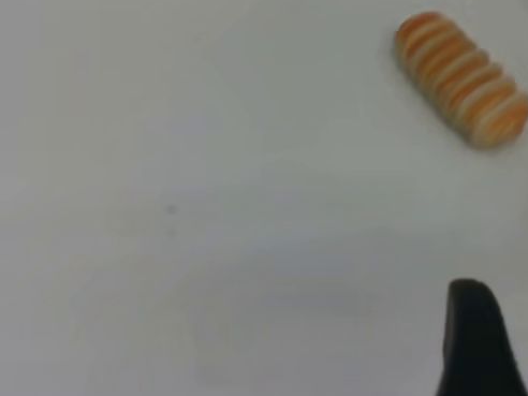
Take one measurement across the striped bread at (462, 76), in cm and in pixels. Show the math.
Actual size ≈ 5.9 cm
Edge pixels: (435, 105), (486, 53)
Size in the image = √((486 - 435)² + (105 - 53)²) = 73 px
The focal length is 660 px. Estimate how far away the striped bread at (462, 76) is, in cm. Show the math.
Depth = focal length × actual size / size in the image = 660 × 5.9 / 73 = 53.3 cm
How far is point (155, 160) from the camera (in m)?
0.529
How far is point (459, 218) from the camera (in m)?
0.503
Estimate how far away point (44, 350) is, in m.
0.443
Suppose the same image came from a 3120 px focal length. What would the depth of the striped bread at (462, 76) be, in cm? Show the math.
Depth = focal length × actual size / size in the image = 3120 × 5.9 / 73 = 252.2 cm
